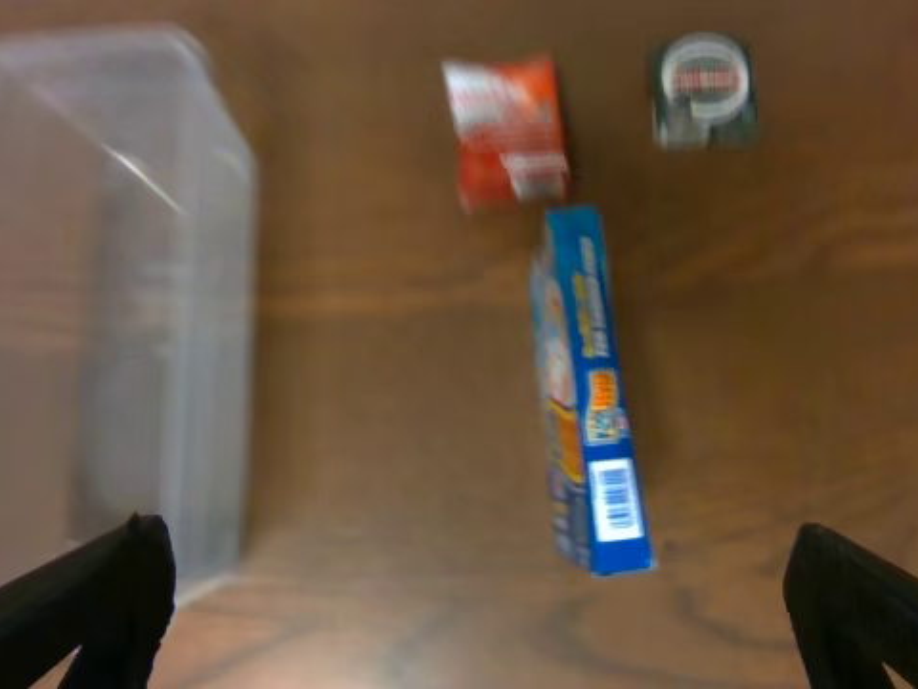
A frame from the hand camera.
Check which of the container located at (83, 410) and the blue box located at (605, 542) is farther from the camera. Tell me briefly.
It would be the container.

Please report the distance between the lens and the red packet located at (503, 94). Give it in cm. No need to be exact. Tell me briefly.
Estimated at 39 cm.

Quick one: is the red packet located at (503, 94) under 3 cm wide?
No.

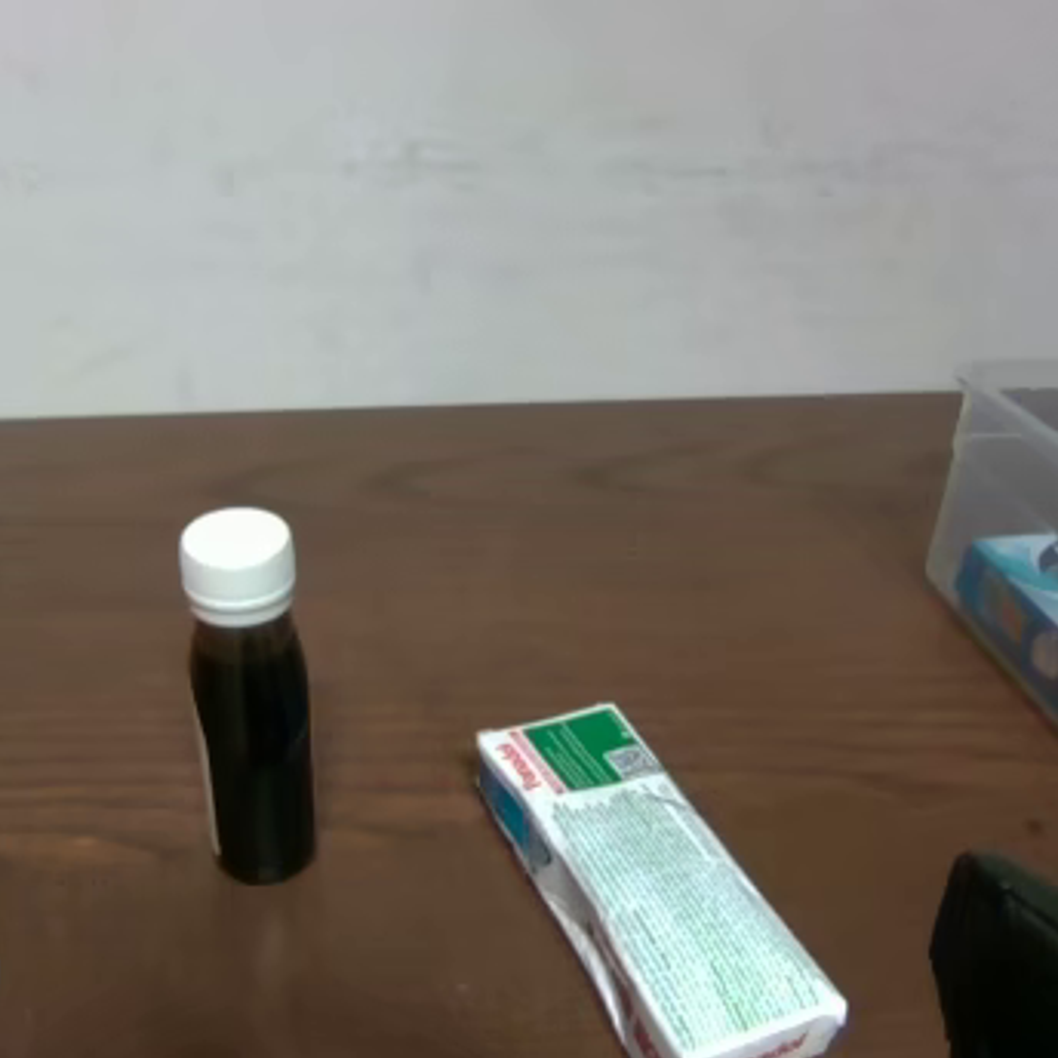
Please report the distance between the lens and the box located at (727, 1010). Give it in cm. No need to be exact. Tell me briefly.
Estimated at 24 cm.

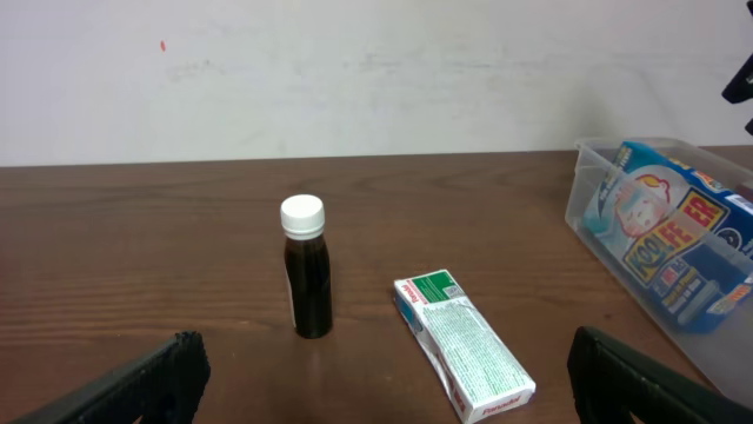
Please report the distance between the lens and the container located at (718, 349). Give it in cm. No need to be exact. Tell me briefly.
Estimated at 27 cm.

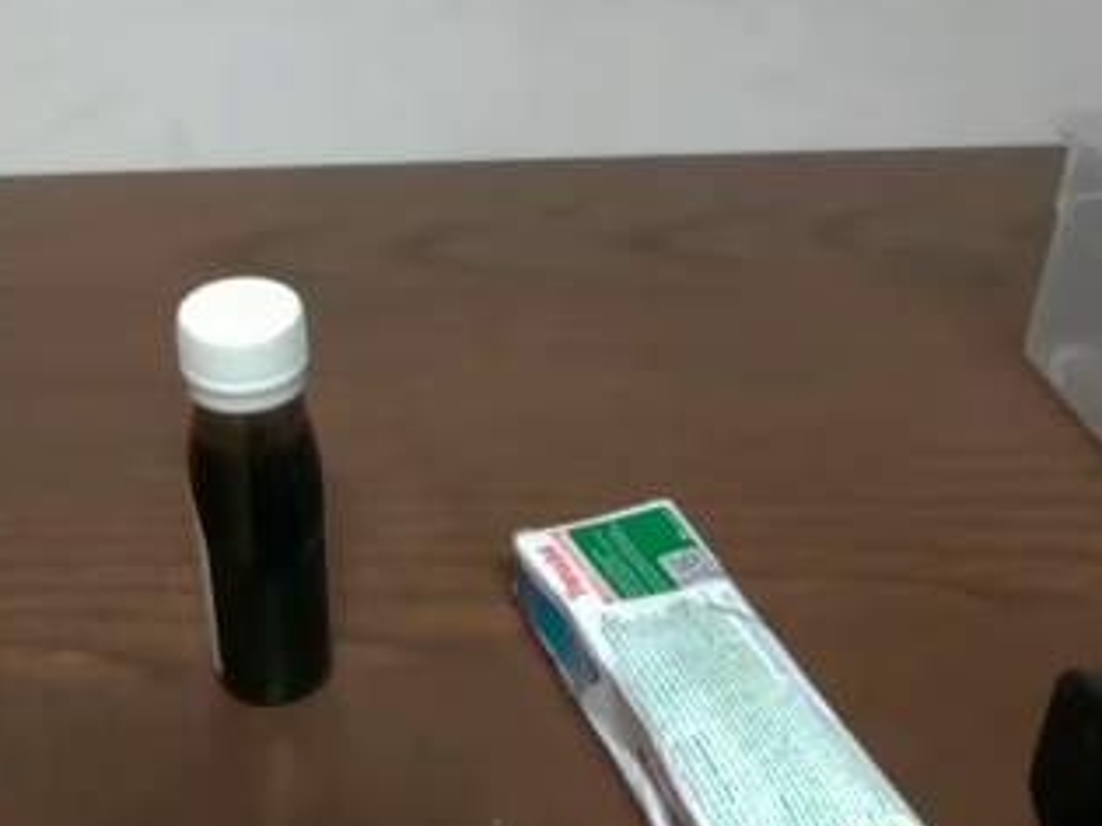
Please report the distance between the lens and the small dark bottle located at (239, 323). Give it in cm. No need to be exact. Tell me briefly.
Estimated at 26 cm.

